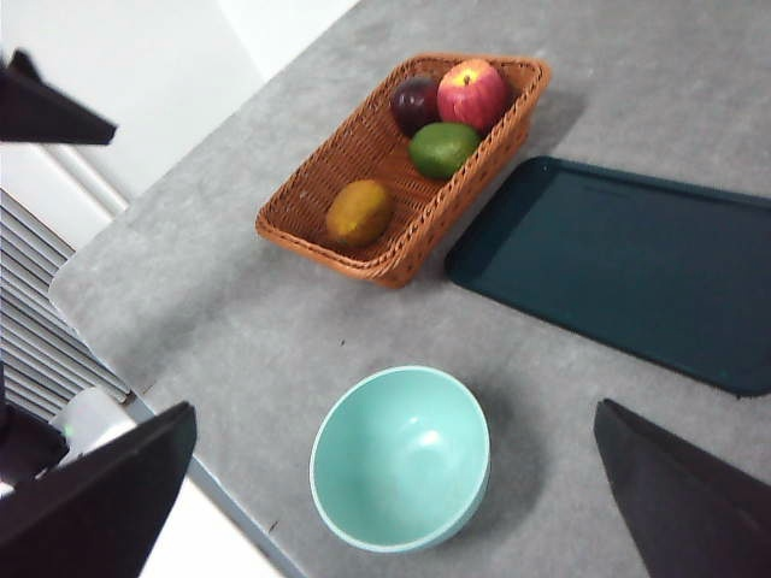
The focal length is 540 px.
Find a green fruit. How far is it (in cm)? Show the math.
Pixel: (445, 147)
Endpoints: (418, 170), (464, 124)
Apparent size = √((464 - 418)² + (170 - 124)²) = 65 px
Real size ≈ 6.2 cm
Distance = focal length · real size / apparent size = 540 · 6.2 / 65 = 51.5 cm
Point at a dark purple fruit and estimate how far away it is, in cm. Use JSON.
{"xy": [416, 101], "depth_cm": 55.9}
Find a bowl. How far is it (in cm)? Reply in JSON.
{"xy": [400, 458], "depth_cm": 39.1}
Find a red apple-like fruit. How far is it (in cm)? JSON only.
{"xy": [472, 95], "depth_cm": 51.7}
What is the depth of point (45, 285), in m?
1.38
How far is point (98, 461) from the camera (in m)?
0.09
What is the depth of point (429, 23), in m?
0.80
